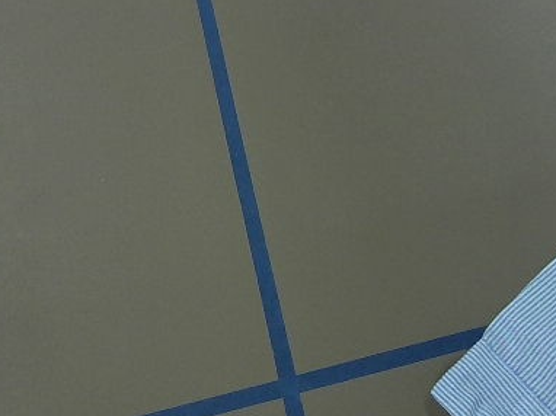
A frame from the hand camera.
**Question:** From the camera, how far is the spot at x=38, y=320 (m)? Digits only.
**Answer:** 0.419

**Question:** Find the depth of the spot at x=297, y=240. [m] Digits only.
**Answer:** 0.414

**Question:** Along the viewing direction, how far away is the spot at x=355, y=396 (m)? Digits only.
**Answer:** 0.383

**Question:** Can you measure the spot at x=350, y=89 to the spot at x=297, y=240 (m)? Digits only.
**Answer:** 0.107

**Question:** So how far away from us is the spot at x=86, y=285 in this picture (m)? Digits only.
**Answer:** 0.422

